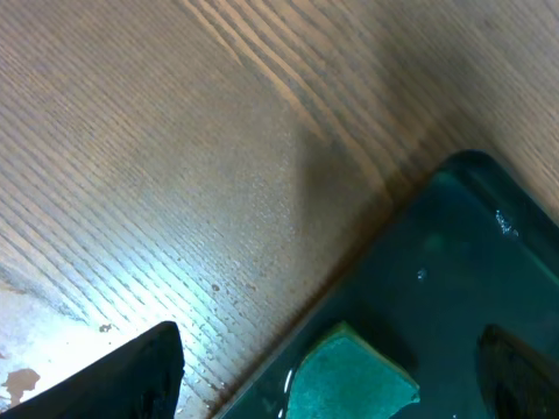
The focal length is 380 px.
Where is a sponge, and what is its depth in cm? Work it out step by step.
Position in the image: (352, 384)
Endpoints: (297, 370), (403, 370)
Span in the image = 403 - 297 = 106 px
Physical span ≈ 6.5 cm
Depth = focal length × physical span / span in the image = 380 × 6.5 / 106 = 23.3 cm
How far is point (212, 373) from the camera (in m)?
0.24
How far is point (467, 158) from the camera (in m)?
0.25
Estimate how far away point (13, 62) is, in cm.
22.5
